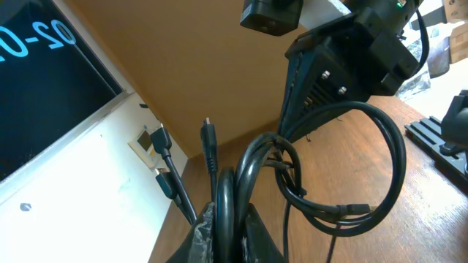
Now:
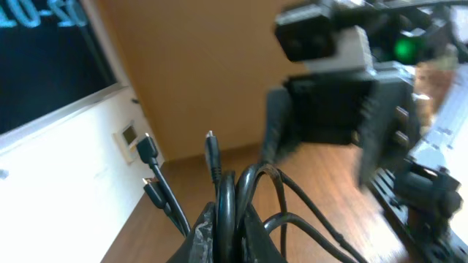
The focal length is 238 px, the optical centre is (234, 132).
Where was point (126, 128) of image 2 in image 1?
[141, 135]
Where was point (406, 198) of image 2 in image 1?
[462, 143]
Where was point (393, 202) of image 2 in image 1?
[445, 150]
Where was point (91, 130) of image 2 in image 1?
[105, 144]
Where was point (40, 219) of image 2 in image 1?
[74, 242]
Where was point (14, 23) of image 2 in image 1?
[2, 58]
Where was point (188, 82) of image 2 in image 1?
[190, 74]
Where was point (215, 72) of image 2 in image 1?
[215, 56]
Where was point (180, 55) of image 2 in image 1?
[175, 47]
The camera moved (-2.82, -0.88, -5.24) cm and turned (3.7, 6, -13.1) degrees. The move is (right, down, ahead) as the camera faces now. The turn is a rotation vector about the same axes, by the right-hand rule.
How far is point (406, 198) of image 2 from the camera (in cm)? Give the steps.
Match in image 1: (462, 143)
Lens distortion: small
Without the rotation = (462, 143) rotated by (-3.7, -6, 13.1) degrees = (412, 202)
Parallax in x = 412 - 406 = 6 px, too small to triangulate
Estimated depth ~ 42.0 cm
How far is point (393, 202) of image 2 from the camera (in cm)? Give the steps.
Match in image 1: (445, 150)
Lens distortion: small
Without the rotation = (445, 150) rotated by (-3.7, -6, 13.1) degrees = (396, 205)
Parallax in x = 396 - 393 = 3 px, too small to triangulate
Estimated depth ~ 52.4 cm
